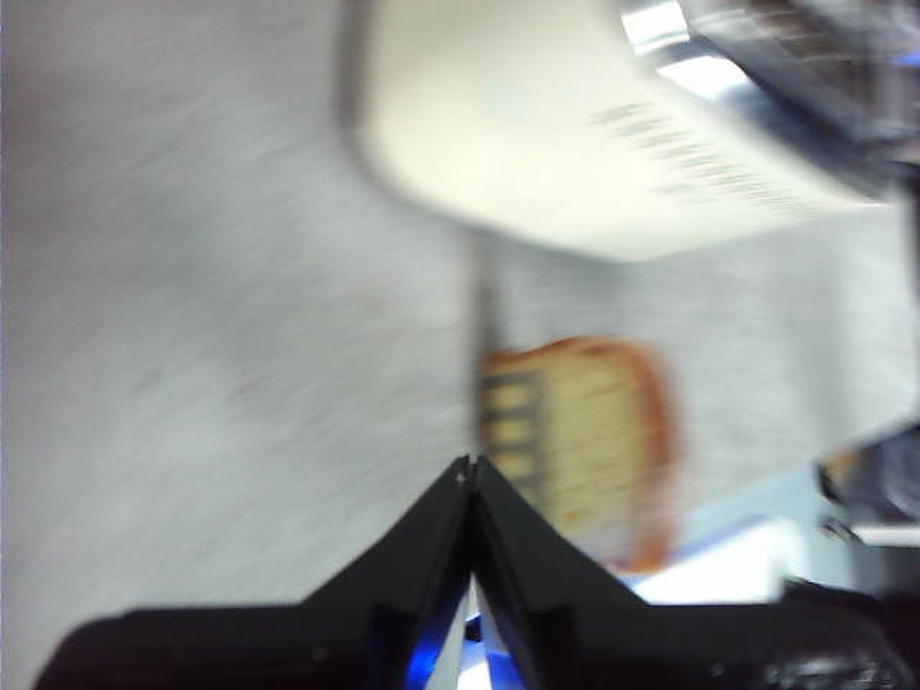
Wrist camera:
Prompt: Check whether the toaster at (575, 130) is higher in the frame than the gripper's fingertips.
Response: Yes.

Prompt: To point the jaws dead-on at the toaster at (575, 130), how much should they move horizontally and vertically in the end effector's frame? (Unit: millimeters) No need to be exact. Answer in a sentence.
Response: Move 42 millimetres right and 61 millimetres up.

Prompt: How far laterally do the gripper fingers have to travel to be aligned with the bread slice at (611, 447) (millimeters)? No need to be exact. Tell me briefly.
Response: Just about 65 millimetres right.

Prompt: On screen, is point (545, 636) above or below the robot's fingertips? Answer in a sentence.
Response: In the image, point (545, 636) is below the robot's fingertips.

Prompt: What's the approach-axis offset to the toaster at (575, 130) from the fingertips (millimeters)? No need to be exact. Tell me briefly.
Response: Approximately 158 millimetres.

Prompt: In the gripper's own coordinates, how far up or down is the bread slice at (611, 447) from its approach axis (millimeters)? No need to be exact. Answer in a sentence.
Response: It's 79 millimetres down.

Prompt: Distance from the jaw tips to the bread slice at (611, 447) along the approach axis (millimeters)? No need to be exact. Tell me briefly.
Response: 152 millimetres ahead.

